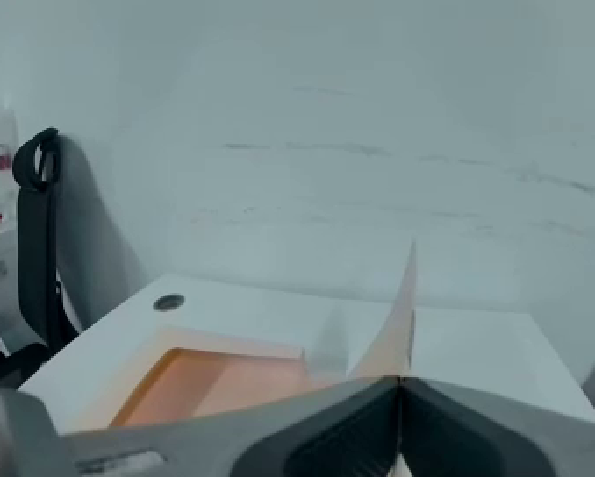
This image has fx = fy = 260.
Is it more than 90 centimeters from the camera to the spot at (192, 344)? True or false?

False

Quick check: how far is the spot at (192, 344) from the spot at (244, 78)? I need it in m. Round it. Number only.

0.47

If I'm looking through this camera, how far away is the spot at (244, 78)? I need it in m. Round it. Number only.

0.50

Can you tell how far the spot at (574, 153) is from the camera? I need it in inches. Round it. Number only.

12

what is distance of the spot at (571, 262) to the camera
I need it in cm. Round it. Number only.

36

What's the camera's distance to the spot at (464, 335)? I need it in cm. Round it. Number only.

40

